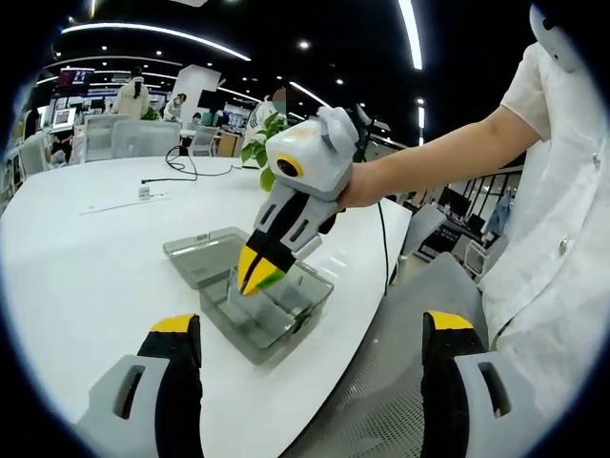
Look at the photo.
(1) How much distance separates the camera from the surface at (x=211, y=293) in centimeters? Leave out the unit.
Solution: 23.5
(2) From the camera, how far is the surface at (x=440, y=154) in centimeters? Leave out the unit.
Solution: 21.3
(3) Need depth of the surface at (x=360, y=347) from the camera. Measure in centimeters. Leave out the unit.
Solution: 26.6
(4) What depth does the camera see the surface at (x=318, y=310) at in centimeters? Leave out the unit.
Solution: 28.3
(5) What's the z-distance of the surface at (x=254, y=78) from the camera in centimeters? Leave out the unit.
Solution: 452.7
